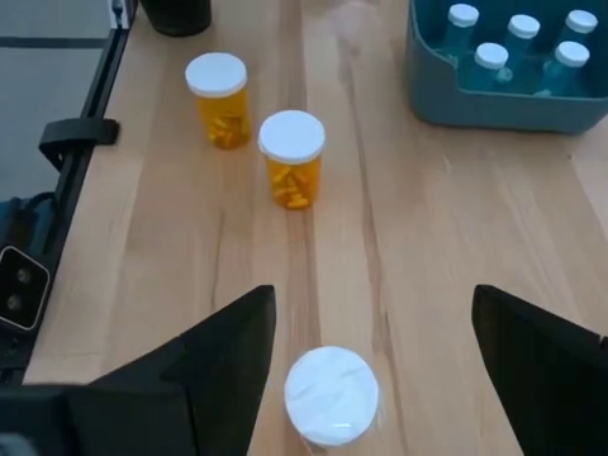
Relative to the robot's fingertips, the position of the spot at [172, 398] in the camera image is lower.
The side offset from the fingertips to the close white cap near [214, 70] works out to 10 cm left.
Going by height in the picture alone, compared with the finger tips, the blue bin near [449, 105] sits higher.
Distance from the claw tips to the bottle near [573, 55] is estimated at 35 cm.
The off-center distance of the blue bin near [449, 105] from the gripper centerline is 9 cm right.
